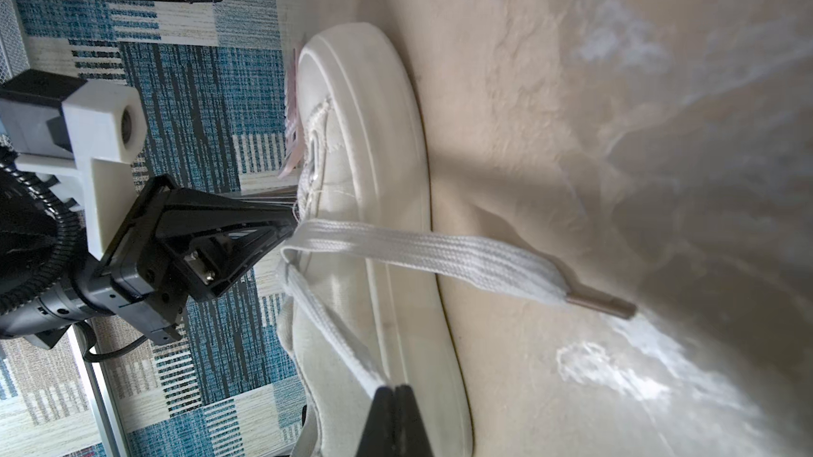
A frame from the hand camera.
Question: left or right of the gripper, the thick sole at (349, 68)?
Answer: Left!

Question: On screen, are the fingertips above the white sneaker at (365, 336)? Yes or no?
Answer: No.

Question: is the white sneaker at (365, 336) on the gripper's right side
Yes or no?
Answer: No.

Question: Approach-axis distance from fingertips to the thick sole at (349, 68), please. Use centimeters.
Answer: 11.4 centimeters more.

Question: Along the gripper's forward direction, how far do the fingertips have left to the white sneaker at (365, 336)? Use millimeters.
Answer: That'd be 52 millimeters.

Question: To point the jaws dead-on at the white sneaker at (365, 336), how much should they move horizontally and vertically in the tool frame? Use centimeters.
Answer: It's 1.2 centimeters to the left and 2.5 centimeters down in the gripper's frame.

